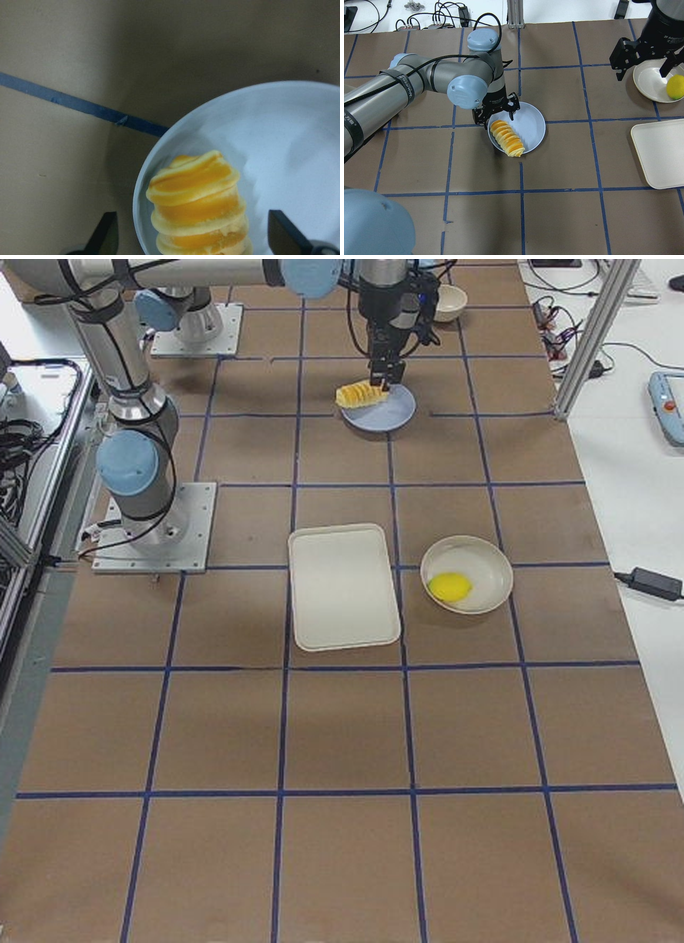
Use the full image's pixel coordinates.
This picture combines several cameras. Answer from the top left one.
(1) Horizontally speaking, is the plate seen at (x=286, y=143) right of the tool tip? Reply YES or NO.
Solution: YES
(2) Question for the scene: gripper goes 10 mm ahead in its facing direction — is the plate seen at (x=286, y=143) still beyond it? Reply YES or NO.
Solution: YES
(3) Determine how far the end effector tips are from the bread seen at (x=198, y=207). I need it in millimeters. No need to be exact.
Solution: 10
